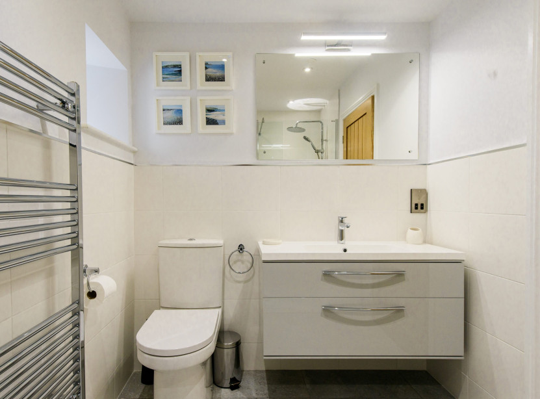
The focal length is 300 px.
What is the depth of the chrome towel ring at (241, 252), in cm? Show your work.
Edge pixels: (231, 271), (250, 252)
Real size ≈ 17.3 cm
Size in the image = √((250 - 231)² + (271 - 252)²) = 27 px
Distance from the camera = focal length · real size / size in the image = 300 · 17.3 / 27 = 192.2 cm
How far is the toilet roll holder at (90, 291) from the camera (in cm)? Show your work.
Edge pixels: (91, 267), (89, 299)
Real size ≈ 14.5 cm
Size in the image = √((91 - 89)² + (299 - 267)²) = 32 px
Distance from the camera = focal length · real size / size in the image = 300 · 14.5 / 32 = 135.9 cm
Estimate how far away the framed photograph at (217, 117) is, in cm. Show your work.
Edge pixels: (215, 96), (215, 133)
Real size ≈ 24.5 cm
Size in the image = 133 - 96 = 37 px
Distance from the camera = focal length · real size / size in the image = 300 · 24.5 / 37 = 198.6 cm
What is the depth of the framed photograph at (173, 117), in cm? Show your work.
Edge pixels: (173, 97), (173, 133)
Real size ≈ 24.2 cm
Size in the image = 133 - 97 = 36 px
Distance from the camera = focal length · real size / size in the image = 300 · 24.2 / 36 = 201.7 cm
